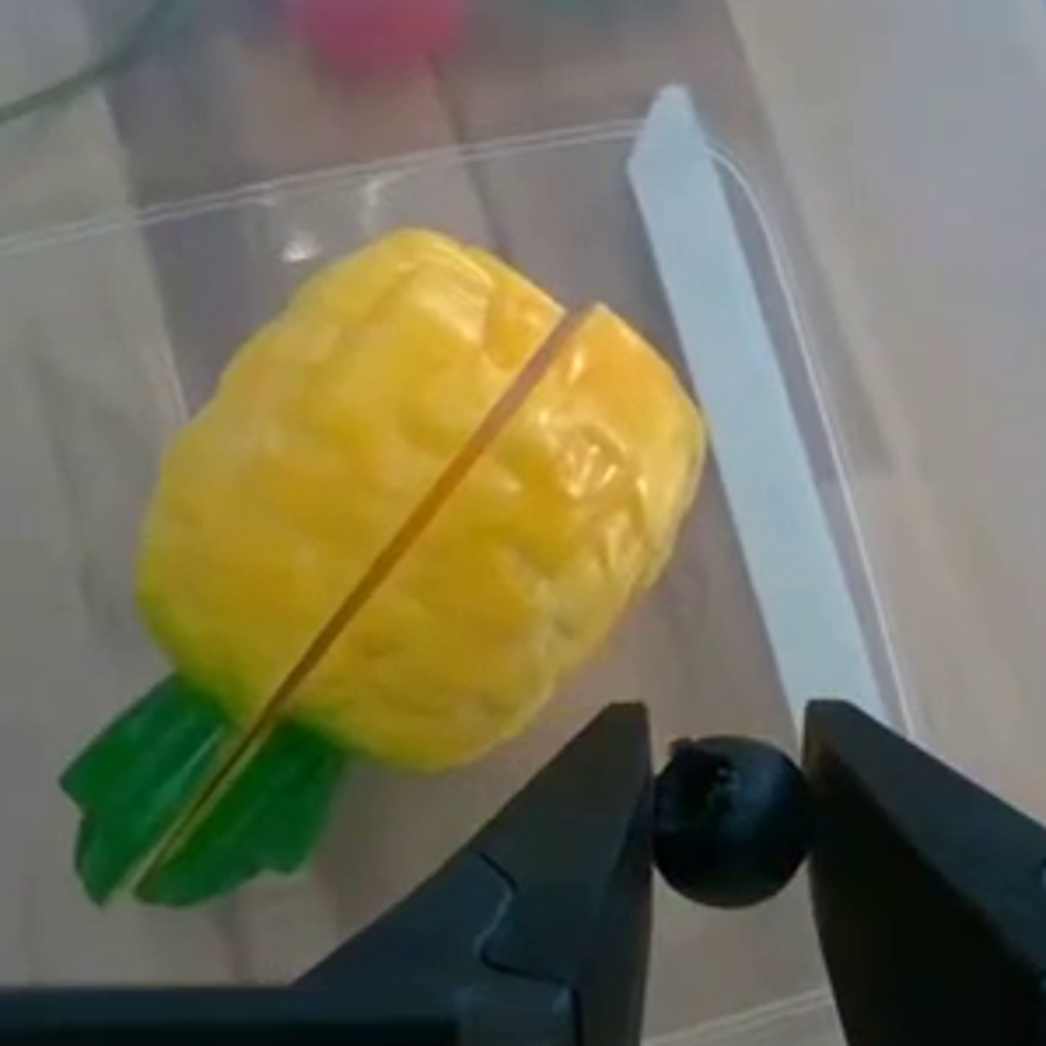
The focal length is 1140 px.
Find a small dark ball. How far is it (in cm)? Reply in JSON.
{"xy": [729, 785], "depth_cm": 9.6}
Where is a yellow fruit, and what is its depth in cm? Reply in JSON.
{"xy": [348, 407], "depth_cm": 10.8}
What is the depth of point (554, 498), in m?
0.110
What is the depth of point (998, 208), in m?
0.162
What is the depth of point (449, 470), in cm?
10.7
